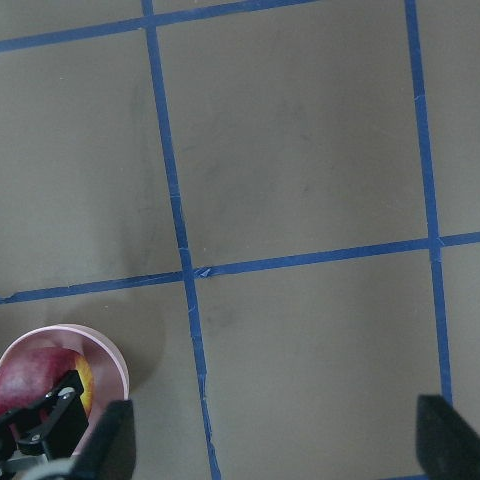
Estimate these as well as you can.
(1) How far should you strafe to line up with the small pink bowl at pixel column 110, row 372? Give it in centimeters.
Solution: 13.4 to the left
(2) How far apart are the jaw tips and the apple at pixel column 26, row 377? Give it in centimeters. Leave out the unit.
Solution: 27.8
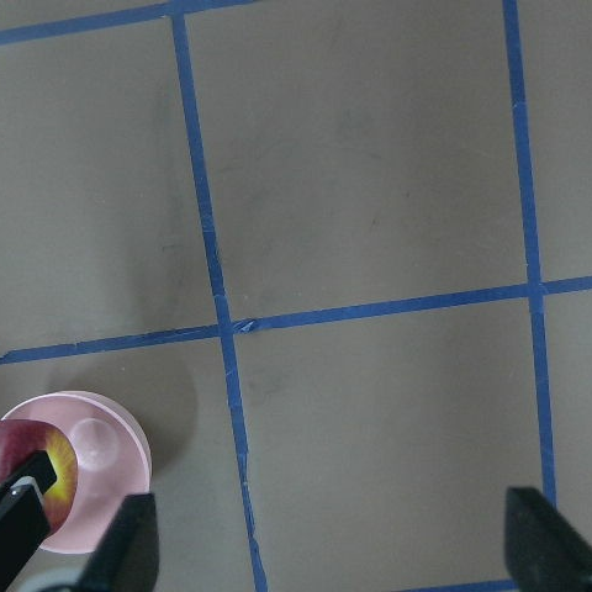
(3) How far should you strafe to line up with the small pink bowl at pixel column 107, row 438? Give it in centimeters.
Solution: 15.7 to the left
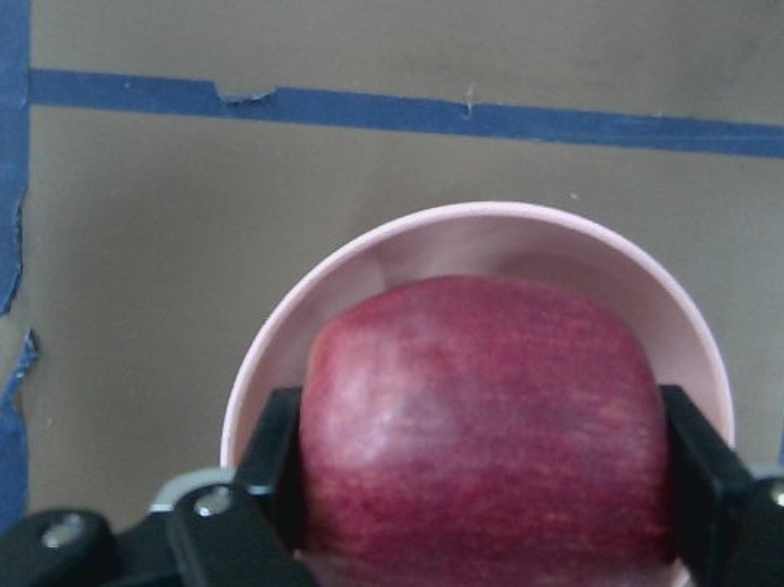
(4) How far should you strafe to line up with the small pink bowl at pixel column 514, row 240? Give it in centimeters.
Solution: 1.4 to the right
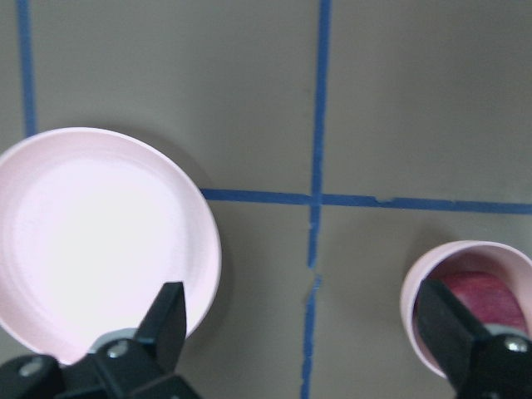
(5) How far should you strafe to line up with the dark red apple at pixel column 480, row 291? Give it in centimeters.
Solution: 15.2 to the right
